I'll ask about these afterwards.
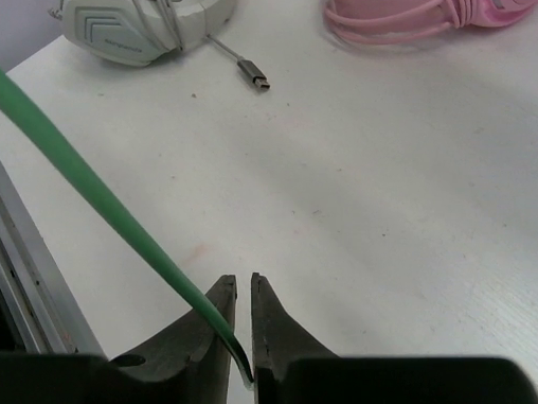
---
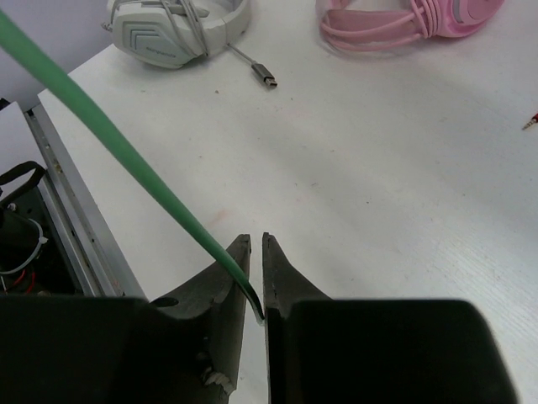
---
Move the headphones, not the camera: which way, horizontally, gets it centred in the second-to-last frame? left
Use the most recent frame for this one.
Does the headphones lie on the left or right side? right
